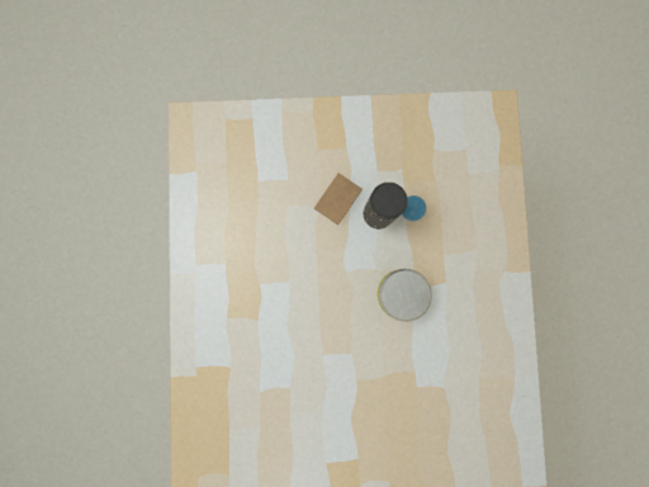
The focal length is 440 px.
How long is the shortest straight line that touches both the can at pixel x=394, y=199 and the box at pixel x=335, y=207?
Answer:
roughly 2 centimetres
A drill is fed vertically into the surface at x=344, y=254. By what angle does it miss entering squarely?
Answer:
roughly 0°
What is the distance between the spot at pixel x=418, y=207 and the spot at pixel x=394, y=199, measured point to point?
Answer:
roughly 11 centimetres
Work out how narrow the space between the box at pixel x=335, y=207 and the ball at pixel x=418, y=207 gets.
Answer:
roughly 7 centimetres
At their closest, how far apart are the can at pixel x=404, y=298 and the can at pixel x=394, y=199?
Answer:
roughly 7 centimetres
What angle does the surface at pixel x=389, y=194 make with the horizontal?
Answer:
roughly 0°
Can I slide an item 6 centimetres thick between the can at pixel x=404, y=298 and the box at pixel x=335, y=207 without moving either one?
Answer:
yes
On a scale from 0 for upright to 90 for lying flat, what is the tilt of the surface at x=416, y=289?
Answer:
roughly 90°
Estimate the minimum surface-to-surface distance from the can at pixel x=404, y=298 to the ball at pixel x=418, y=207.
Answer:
roughly 8 centimetres
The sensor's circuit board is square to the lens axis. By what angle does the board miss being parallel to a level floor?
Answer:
roughly 5°
